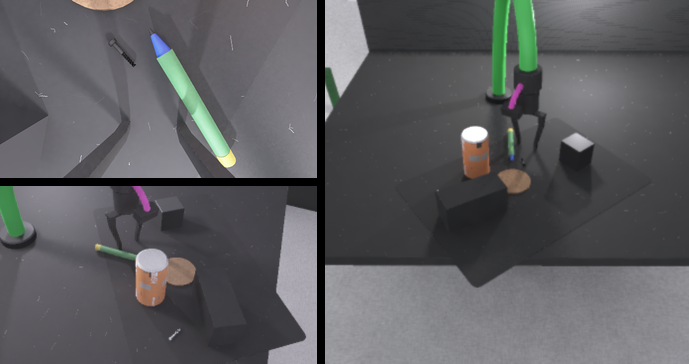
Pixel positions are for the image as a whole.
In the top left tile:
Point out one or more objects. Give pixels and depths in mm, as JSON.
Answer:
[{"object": "marker", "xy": [192, 100], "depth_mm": 134}, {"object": "bolt", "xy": [121, 51], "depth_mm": 134}]

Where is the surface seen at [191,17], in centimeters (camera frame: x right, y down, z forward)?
(2.8, -6.0, 13.2)

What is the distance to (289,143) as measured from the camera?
0.534 ft

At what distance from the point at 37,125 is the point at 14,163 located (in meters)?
0.032

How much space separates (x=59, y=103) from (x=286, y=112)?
22.4 cm

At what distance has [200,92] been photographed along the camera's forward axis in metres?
0.148

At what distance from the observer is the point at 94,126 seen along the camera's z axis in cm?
15.8

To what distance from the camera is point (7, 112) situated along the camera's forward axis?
0.455 feet

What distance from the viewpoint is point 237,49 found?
13.8 cm

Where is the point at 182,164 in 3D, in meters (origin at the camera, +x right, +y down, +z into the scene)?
(0.026, 0.083, 0.169)

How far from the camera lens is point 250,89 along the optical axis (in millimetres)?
148

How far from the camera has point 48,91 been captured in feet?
0.490

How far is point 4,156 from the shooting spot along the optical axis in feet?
0.379

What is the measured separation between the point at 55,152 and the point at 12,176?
0.038 meters
